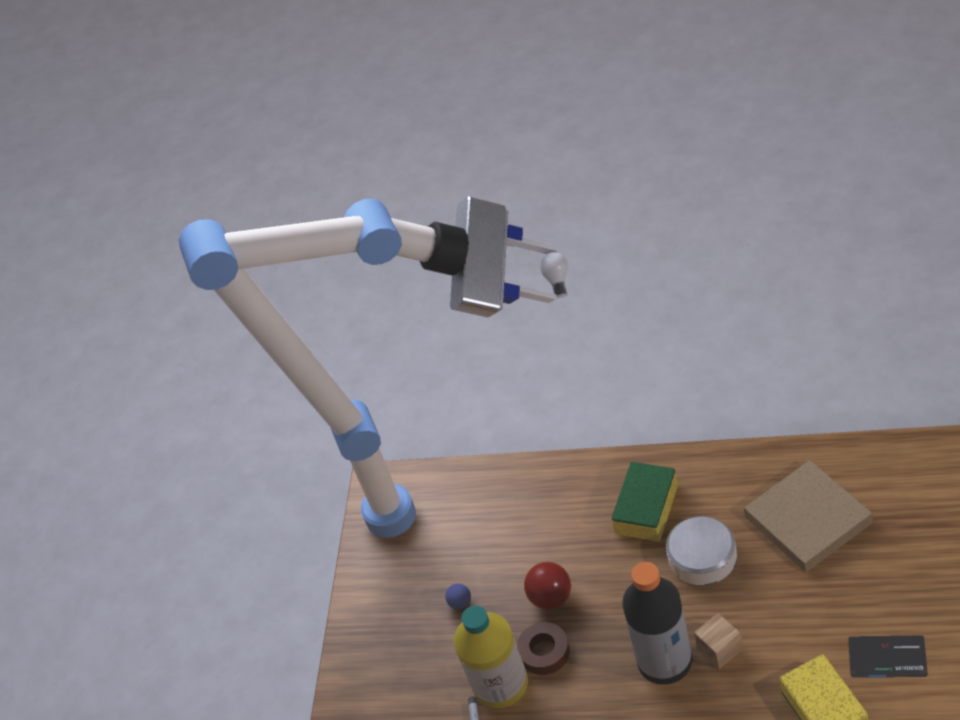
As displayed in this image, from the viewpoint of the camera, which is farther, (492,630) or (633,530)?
(633,530)

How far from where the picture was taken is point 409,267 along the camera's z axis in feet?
11.93

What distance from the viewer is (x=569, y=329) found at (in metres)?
3.40

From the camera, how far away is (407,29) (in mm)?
4274

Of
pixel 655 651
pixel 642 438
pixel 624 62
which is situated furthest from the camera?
pixel 624 62

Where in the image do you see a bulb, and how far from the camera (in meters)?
(555, 272), 1.834 meters

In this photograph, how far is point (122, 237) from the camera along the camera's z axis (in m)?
3.93

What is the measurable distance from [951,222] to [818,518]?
66.64 inches

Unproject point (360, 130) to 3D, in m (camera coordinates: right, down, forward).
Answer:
(-0.315, -0.606, 4.018)

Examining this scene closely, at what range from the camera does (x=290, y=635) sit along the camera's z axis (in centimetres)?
301.1

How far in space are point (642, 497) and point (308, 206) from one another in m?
2.10

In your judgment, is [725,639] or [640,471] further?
[640,471]

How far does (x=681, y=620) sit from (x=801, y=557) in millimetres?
209

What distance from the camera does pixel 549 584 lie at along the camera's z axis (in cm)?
186.1

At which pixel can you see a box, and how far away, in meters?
(808, 515), 1.888 meters

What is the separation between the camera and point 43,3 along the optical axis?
15.627ft

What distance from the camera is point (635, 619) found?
5.607 feet

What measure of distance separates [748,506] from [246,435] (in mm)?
1704

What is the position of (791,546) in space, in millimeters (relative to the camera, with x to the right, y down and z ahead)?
(381, 228, 1864)
